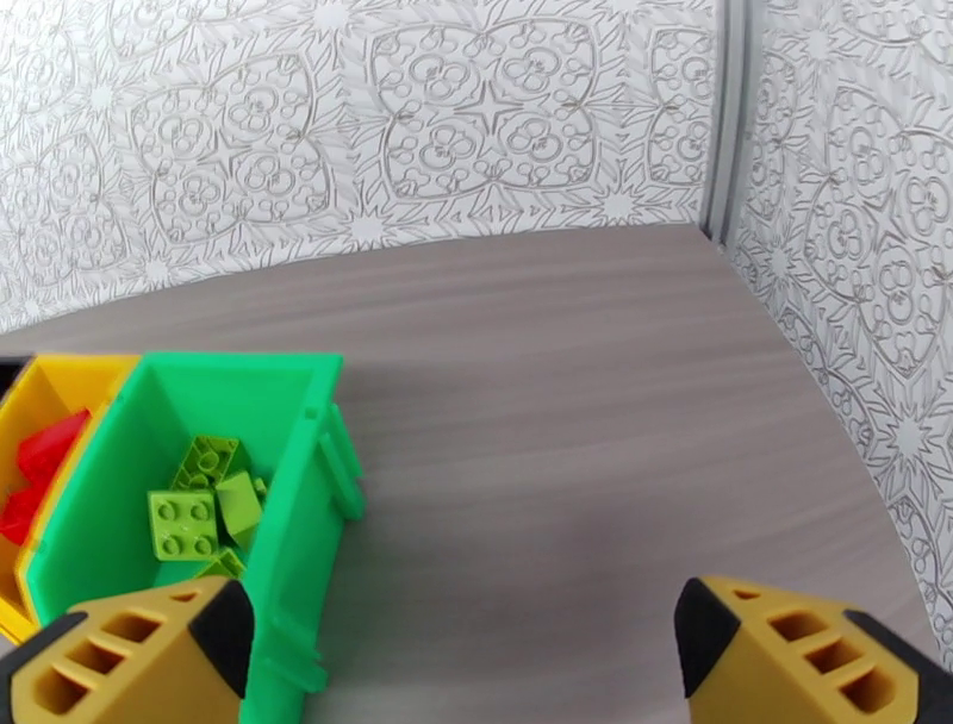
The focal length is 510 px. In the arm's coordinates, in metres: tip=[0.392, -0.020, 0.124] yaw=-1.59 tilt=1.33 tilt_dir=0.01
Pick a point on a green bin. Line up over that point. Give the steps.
Green bin: pixel (269, 400)
Going straight down, the gripper lands at: (509, 706)
Gap right in the image ≈ -0.104 m
Gap up in the image ≈ 0.121 m
Image right, in the arm's axes = (cos(yaw), sin(yaw)) = (cos(-1.59), sin(-1.59)) = (-0.019, -1.000)
Image up, in the arm's axes = (-sin(yaw), cos(yaw)) = (1.000, -0.019)
Move = gap right × image right + gap up × image up = -0.104 × (-0.019, -1.000) + 0.121 × (1.000, -0.019) = (0.123, 0.102) m
Target = tip + move = (0.392, -0.020) + (0.123, 0.102) = (0.515, 0.082) m
Distance to move = √(0.123² + 0.102²) = 0.160 m
Lined up to begin with (within 0.02 m)? 0.160 ≥ 0.02, so no
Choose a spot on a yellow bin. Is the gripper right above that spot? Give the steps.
Yellow bin: pixel (54, 386)
Going straight down, the gripper lands at: (509, 706)
Gap right in the image ≈ -0.289 m
Gap up in the image ≈ 0.136 m
Image right, in the arm's axes = (cos(yaw), sin(yaw)) = (cos(-1.59), sin(-1.59)) = (-0.019, -1.000)
Image up, in the arm's axes = (-sin(yaw), cos(yaw)) = (1.000, -0.019)
Move = gap right × image right + gap up × image up = -0.289 × (-0.019, -1.000) + 0.136 × (1.000, -0.019) = (0.141, 0.286) m
Target = tip + move = (0.392, -0.020) + (0.141, 0.286) = (0.533, 0.266) m
Distance to move = √(0.141² + 0.286²) = 0.319 m
Lined up (within 0.02 m)? 0.319 ≥ 0.02, so no
